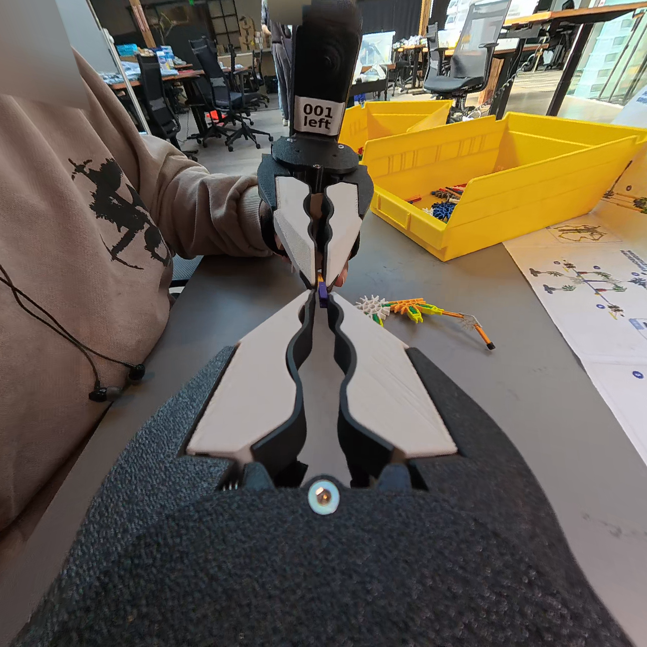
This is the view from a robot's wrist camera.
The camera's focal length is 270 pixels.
> Which lies at a shorter distance from the camera: the spot at pixel <425, 258> or the spot at pixel <636, 78>?
Measured from the camera, the closer of the spot at pixel <425, 258> and the spot at pixel <636, 78> is the spot at pixel <425, 258>.
> If I'm looking through this camera, how far away is the spot at pixel <485, 345>?
The z-distance from the camera to the spot at pixel <485, 345> is 9.8 inches.
> Hey, which is nearer the camera, the spot at pixel <426, 201> or the spot at pixel <419, 263>?
Out of the spot at pixel <426, 201> and the spot at pixel <419, 263>, closest to the camera is the spot at pixel <419, 263>.
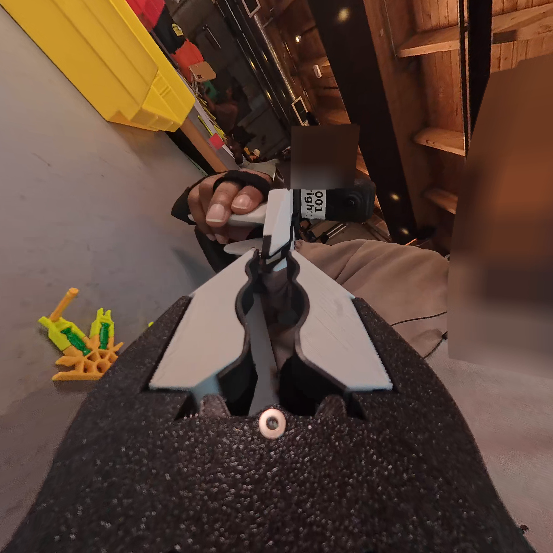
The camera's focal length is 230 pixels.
> Which lies at a shorter distance from the camera: the spot at pixel <396, 3> or the spot at pixel <5, 145>?
Measured from the camera, the closer of the spot at pixel <396, 3> and the spot at pixel <5, 145> is the spot at pixel <5, 145>.
> If I'm looking through this camera, how far away is the spot at pixel <311, 305>?
The z-distance from the camera to the spot at pixel <311, 305> is 3.6 inches.
> Hey, which is nearer the camera, the spot at pixel <424, 143> or the spot at pixel <210, 426>?
Out of the spot at pixel <424, 143> and the spot at pixel <210, 426>, closest to the camera is the spot at pixel <210, 426>.
